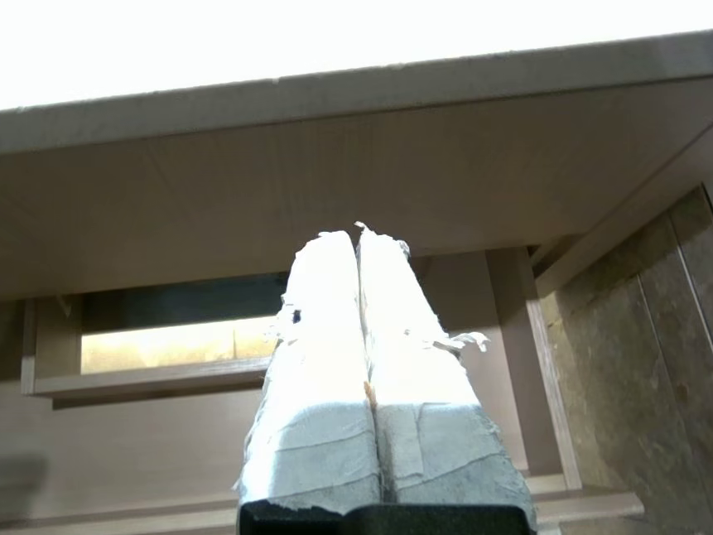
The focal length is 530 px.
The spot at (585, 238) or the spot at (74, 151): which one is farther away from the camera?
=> the spot at (585, 238)
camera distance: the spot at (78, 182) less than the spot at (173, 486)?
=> yes
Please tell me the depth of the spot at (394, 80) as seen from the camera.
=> 28.2 cm
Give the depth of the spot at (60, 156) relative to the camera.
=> 33.1 cm
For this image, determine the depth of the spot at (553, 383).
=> 68.2 cm
